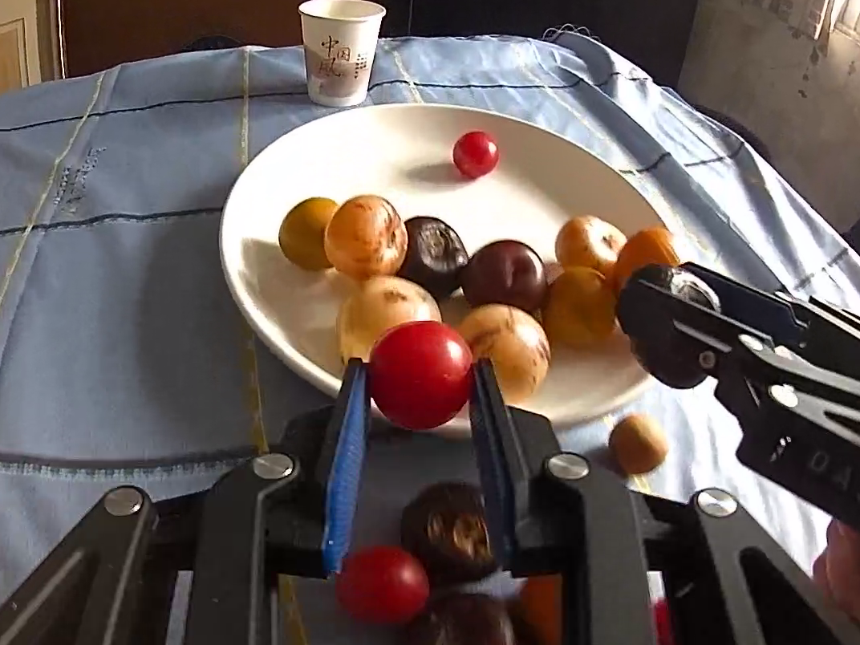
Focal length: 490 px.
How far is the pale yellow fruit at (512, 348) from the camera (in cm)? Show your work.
Real size ≈ 4.0 cm
Edges: (481, 306), (539, 385)
Apparent size = √((539 - 481)² + (385 - 306)²) = 98 px
Depth = focal length · real size / apparent size = 490 · 4.0 / 98 = 20.0 cm
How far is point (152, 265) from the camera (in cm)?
24.9
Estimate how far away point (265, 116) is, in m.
0.39
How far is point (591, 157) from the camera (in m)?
0.33
